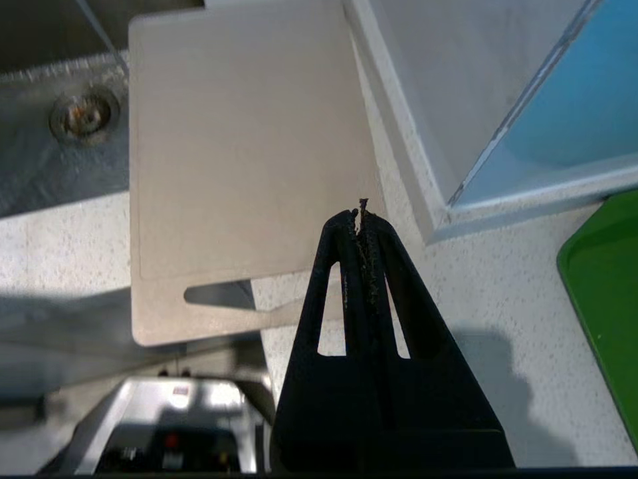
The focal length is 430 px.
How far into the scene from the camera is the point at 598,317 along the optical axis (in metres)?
0.388

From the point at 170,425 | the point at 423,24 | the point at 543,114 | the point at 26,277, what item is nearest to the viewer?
the point at 543,114

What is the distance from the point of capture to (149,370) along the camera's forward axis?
3.927 ft

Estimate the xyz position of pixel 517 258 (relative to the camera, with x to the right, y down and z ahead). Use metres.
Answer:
(0.186, 0.018, 0.406)

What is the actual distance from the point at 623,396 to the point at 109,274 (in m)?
0.470

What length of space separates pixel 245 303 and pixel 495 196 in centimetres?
24.1

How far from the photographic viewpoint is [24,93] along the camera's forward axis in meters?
0.765

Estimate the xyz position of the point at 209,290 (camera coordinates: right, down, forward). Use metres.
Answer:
(-0.103, 0.048, 0.398)

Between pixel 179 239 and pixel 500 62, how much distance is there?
0.311 meters

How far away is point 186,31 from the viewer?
48.2 centimetres

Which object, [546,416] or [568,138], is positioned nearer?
[568,138]

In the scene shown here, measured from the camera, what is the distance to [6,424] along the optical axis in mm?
1064

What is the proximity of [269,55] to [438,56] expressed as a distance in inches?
8.88

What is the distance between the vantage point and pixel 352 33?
1.521ft

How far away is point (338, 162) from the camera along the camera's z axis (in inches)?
16.84

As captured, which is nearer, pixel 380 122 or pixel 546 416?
pixel 546 416

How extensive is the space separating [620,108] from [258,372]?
115.4 centimetres

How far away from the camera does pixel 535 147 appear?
0.938 feet

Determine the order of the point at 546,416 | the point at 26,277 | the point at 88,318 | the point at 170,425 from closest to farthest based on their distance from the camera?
the point at 546,416 < the point at 26,277 < the point at 88,318 < the point at 170,425

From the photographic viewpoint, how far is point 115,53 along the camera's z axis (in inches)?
29.19

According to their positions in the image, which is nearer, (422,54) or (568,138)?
(568,138)

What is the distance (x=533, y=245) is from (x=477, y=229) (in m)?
0.059

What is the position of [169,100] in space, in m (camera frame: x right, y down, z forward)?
(-0.162, -0.149, 0.460)
